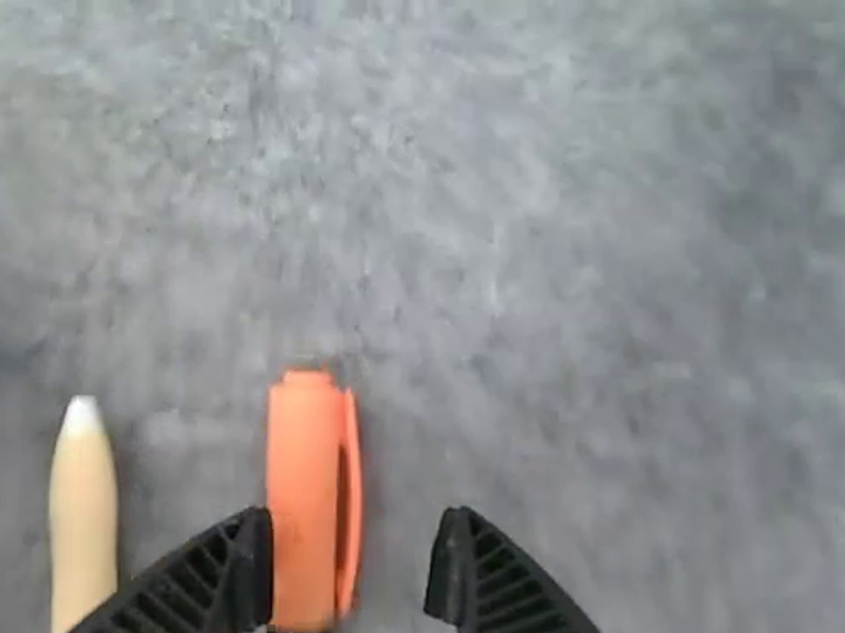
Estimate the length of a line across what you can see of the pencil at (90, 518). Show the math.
Physical size ≈ 1.2 cm
Edge pixels: (48, 518), (118, 518)
Size in pixels = 118 − 48 = 70 px
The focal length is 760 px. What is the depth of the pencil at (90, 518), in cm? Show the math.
Depth = focal length × physical size / size in pixels = 760 × 1.2 / 70 = 13.0 cm
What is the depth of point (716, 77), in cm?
13.4
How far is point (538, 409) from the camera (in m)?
0.135
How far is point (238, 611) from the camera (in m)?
0.118
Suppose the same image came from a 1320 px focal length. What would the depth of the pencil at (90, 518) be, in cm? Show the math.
Depth = focal length × physical size / size in pixels = 1320 × 1.2 / 70 = 22.6 cm
